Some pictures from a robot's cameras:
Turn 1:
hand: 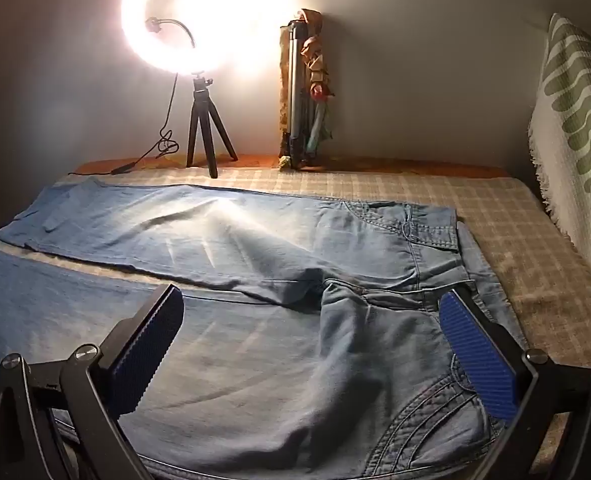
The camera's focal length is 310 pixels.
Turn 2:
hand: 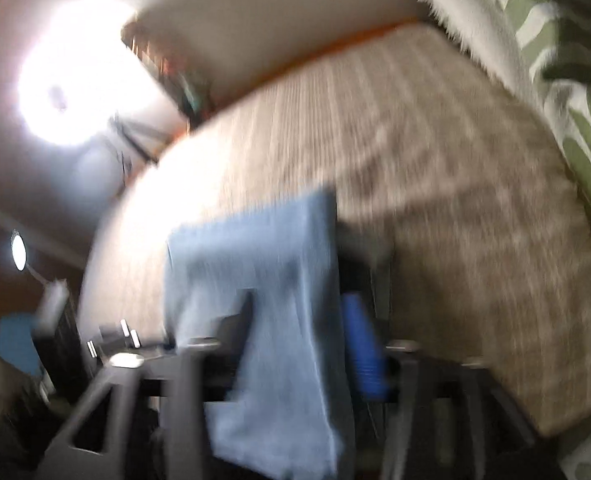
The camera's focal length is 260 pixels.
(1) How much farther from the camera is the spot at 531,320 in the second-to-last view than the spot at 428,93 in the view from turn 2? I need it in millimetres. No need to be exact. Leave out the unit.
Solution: 38
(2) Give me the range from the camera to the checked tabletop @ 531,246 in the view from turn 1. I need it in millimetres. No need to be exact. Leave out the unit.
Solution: 372
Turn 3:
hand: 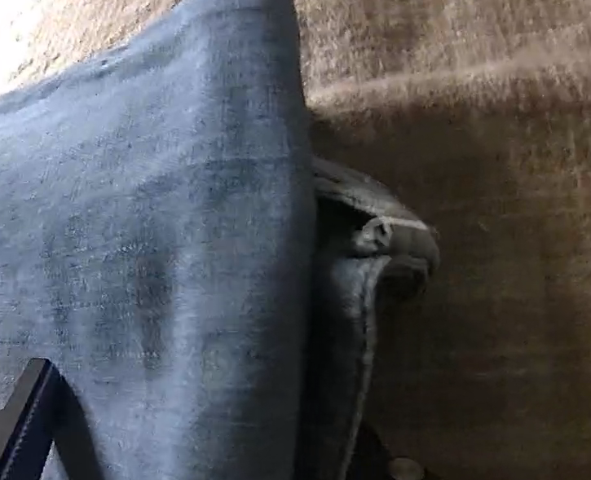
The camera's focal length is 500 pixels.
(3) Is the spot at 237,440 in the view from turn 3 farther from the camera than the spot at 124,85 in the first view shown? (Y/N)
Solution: N
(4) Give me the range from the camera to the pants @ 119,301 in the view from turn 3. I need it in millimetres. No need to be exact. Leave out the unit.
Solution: 110
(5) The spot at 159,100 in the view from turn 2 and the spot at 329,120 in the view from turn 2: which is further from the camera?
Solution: spot at 159,100 in the view from turn 2
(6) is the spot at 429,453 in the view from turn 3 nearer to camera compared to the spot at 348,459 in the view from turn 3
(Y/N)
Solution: N
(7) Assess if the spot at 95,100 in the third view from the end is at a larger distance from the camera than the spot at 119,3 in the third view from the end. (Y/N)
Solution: Y
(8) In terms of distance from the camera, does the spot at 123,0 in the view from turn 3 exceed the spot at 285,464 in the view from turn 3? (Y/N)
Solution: Y
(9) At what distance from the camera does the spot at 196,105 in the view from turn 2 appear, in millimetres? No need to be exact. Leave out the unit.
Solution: 476
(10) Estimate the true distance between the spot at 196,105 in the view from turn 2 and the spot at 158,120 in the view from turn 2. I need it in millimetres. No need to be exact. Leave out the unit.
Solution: 183
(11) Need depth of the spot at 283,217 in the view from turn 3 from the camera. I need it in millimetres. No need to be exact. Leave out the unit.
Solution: 96
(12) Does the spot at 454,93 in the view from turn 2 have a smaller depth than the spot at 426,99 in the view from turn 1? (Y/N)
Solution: Y
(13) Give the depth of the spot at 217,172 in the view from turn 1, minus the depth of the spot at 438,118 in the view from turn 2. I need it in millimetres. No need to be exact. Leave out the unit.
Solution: 390
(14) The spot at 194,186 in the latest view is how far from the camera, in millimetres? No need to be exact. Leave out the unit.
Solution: 104
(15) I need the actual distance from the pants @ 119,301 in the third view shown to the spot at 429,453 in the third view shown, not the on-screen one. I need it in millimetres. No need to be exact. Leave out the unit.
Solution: 84
